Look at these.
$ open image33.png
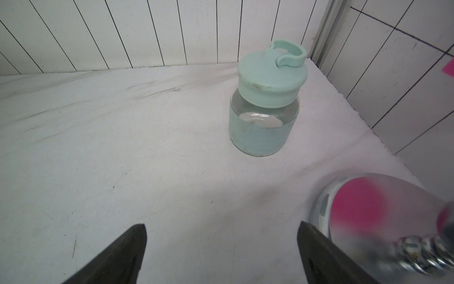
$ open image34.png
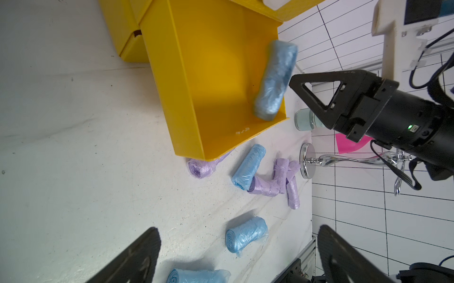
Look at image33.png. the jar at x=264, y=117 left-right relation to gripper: right
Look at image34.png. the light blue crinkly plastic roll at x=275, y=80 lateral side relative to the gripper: right
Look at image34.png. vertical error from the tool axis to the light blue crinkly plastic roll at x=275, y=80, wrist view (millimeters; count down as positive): -57
